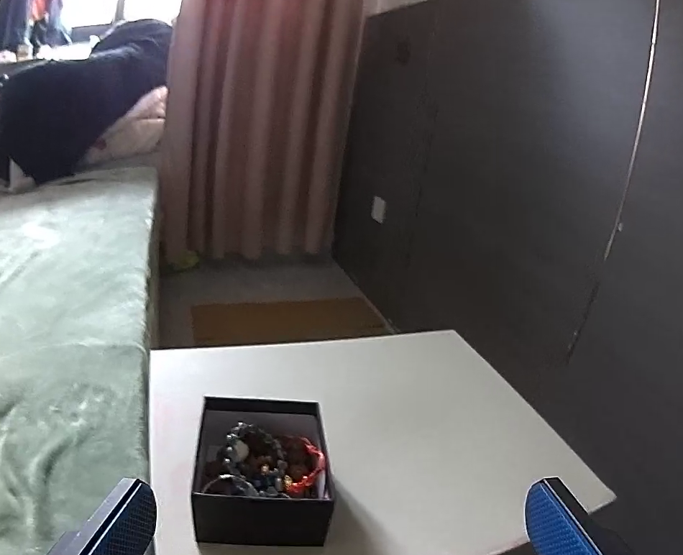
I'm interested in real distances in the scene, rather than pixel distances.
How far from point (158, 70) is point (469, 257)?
4.809ft

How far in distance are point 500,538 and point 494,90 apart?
107.8cm

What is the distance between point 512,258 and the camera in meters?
1.03

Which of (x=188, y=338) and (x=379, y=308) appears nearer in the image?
(x=188, y=338)

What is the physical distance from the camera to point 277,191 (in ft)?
6.21

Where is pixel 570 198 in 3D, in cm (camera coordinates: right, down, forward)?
(48.5, -18.4, 85.2)

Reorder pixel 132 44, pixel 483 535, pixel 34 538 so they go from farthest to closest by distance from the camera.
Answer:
pixel 132 44
pixel 483 535
pixel 34 538

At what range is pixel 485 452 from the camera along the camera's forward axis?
0.42 metres

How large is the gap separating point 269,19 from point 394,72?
539 millimetres

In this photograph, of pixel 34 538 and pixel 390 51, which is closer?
pixel 34 538

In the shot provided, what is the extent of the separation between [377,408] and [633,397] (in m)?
0.55

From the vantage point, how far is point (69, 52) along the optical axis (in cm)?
168.1

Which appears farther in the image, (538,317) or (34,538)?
(538,317)

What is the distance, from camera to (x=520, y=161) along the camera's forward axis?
992 mm

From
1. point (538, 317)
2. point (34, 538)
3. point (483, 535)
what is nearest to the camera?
point (34, 538)

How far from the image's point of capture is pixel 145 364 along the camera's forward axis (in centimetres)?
50.6

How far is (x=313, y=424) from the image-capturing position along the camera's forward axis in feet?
1.25

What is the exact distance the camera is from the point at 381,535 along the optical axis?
0.32 m

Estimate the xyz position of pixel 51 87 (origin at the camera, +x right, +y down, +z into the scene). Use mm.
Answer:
(-1069, -770, 1303)

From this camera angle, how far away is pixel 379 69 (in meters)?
1.67

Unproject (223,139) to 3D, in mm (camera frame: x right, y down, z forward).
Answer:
(-468, -567, 1690)

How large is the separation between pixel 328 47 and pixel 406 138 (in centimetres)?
58.8

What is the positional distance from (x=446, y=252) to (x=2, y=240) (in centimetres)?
121.0
